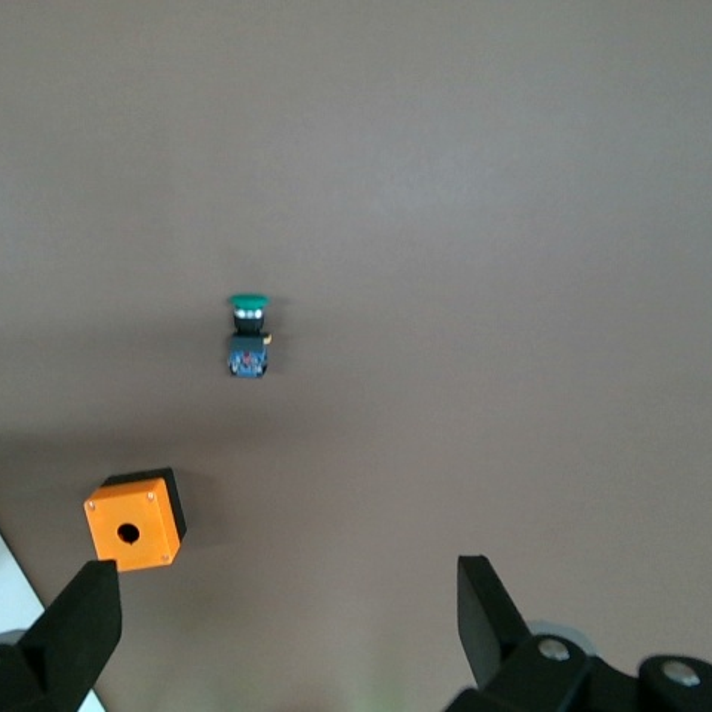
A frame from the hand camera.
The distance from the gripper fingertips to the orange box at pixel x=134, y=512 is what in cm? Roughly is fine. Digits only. 44
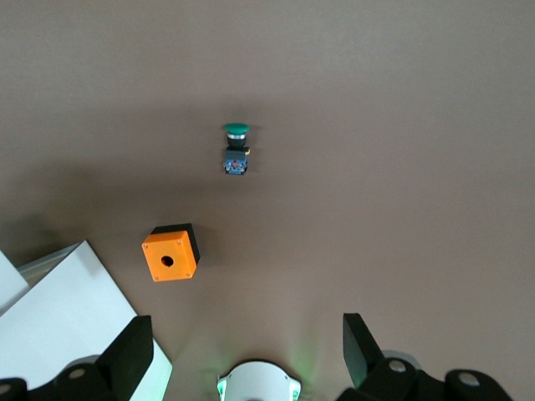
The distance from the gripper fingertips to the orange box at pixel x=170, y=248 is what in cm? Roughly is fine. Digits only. 42
